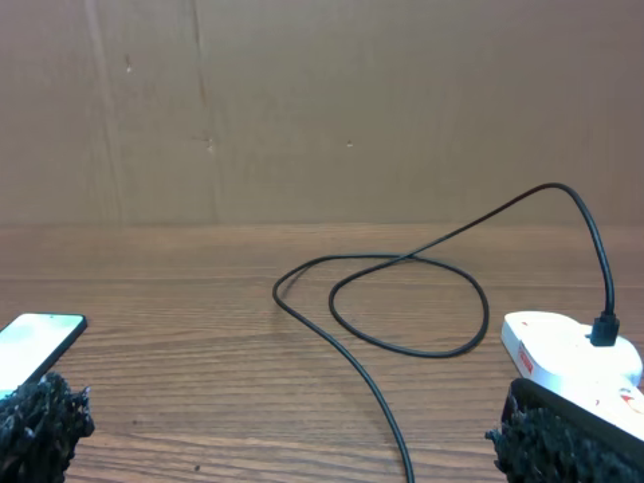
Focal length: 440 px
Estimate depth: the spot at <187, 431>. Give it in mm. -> 307 mm
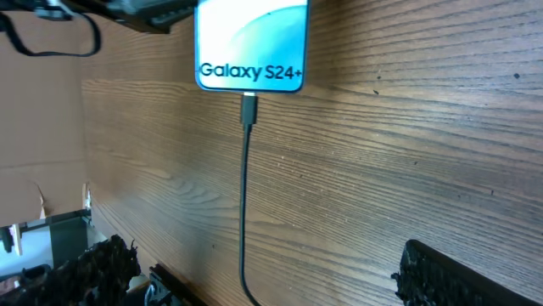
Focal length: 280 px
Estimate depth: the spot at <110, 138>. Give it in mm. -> 644 mm
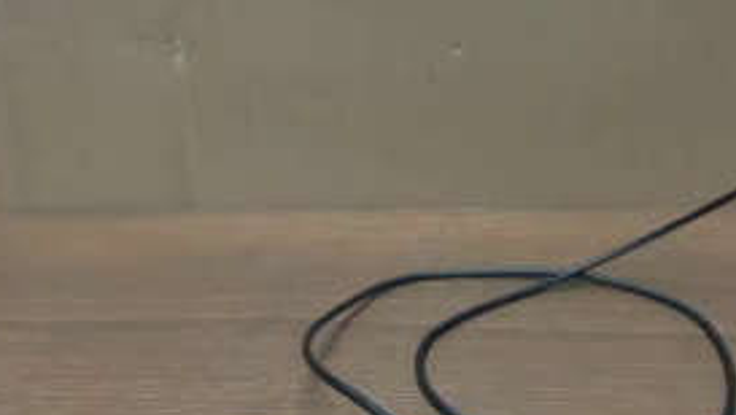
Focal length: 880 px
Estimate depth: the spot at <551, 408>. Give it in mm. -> 415 mm
